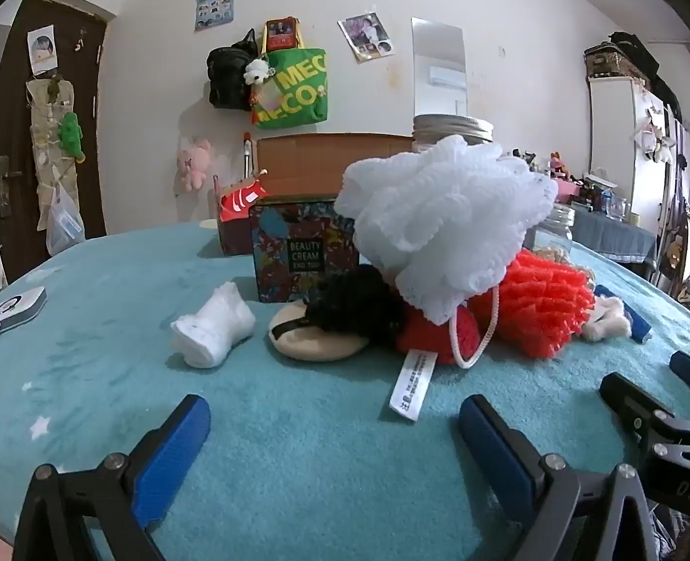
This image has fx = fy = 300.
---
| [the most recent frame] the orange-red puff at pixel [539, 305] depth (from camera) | 12.8 centimeters |
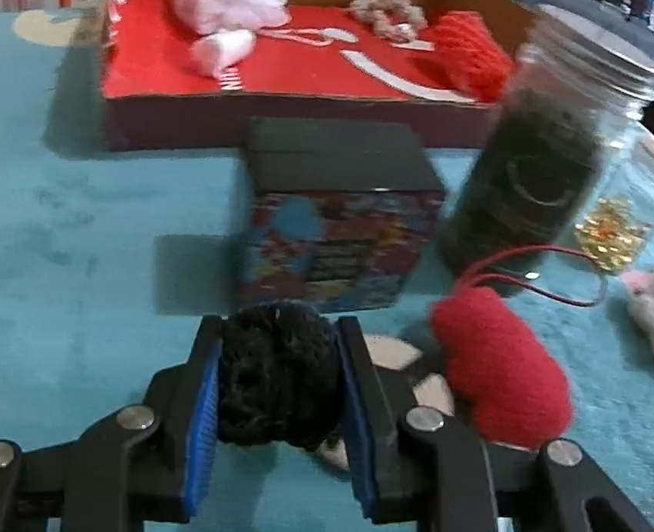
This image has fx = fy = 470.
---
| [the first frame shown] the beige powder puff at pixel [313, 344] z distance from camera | 13.5 centimeters |
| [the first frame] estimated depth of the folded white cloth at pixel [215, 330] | 13.2 centimeters |
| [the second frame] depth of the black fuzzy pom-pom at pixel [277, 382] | 10.5 centimeters |
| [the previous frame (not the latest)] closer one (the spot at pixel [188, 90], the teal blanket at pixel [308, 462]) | the teal blanket at pixel [308, 462] |
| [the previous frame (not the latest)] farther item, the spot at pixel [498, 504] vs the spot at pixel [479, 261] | the spot at pixel [479, 261] |
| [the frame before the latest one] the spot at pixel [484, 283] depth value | 10.9 centimeters |
